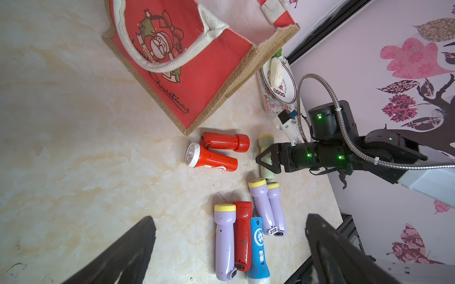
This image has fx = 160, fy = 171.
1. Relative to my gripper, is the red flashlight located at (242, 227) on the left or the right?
Right
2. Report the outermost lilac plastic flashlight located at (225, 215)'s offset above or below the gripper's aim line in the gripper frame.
Down 18.6 centimeters
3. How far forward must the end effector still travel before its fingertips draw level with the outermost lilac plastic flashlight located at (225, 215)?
Around 15.2 centimeters
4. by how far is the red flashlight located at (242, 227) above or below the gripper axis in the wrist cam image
Down 22.6 centimeters
